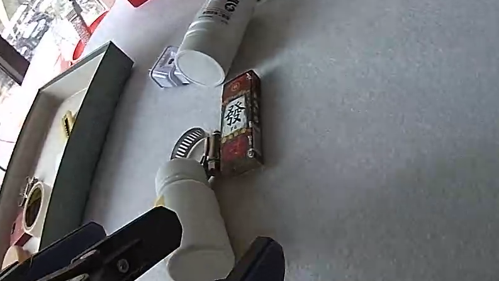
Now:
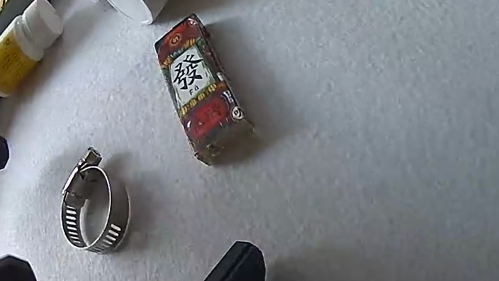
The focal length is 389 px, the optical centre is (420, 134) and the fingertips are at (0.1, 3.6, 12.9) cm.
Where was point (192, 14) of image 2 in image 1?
[248, 70]
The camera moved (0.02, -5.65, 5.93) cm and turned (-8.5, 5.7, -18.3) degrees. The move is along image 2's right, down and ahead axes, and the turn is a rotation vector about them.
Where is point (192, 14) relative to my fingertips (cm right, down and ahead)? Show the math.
In image 1: (248, 70)
Lens distortion: noticeable, but triangulation still works here
With the camera's turn undone = (248, 70) rotated by (8.5, -5.7, 18.3) degrees = (232, -58)
Shift in y = -58 - 14 = -72 px
Pixels from centre = -58 - 134 = -192 px
Depth = (focal length * move down - pixels from centre * move ahead) / shift = (389 * (-5.65) - (-192) * 5.93) / (-72) = (-2197.85 - (-1138.56)) / (-72) = -1059.29 / (-72) = 14.7 cm
Right of the camera ≈ -10.3 cm
Down from the camera ≈ -5.4 cm
Offset = (right, down, depth) - fingertips = (-10.3, -5.4, 14.7) - (0.1, 3.6, 12.9) = (-10.4, -9.0, 1.8) cm
Between the fingers? no
